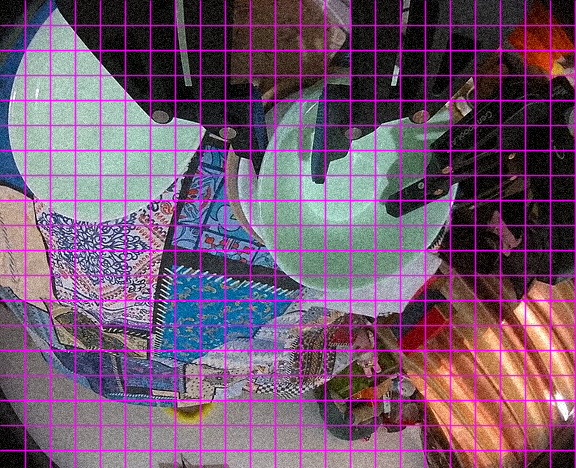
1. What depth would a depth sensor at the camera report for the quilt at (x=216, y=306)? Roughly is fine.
28 centimeters
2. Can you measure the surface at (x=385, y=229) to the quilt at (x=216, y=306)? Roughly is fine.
24 centimeters
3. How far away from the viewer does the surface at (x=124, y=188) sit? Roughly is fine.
13 centimeters
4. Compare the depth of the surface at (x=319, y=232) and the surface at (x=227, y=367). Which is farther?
the surface at (x=227, y=367)
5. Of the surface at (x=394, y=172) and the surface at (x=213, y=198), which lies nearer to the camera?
the surface at (x=394, y=172)
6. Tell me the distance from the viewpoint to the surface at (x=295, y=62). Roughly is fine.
13 centimeters
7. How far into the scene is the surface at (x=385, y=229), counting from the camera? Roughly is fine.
17 centimeters
